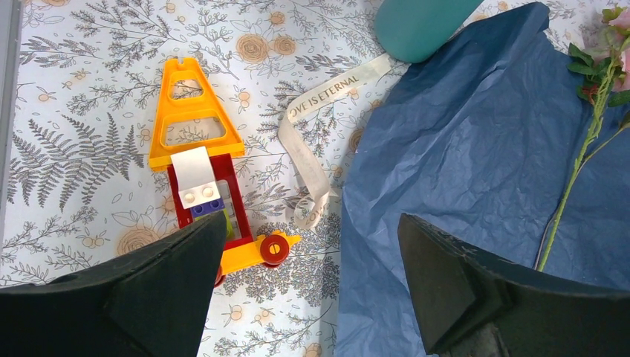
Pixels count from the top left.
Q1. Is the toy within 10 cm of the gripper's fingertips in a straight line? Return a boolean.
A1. false

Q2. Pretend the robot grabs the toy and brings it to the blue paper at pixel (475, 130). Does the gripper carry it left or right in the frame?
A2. right

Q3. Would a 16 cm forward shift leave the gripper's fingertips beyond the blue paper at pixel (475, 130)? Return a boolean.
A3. false

